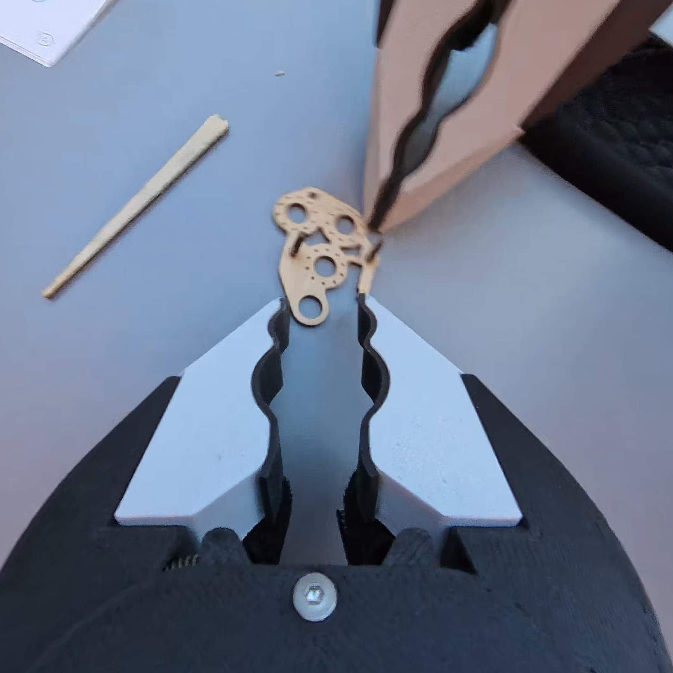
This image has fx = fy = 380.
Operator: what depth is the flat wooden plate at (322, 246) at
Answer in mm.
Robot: 165 mm
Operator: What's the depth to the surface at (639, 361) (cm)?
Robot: 19.8 cm
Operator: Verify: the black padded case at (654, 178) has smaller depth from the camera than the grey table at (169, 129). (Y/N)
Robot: N
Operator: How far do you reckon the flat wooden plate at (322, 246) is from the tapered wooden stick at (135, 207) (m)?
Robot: 0.077 m
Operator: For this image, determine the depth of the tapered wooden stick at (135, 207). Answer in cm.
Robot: 14.7 cm
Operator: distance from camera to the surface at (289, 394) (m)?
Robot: 0.148 m
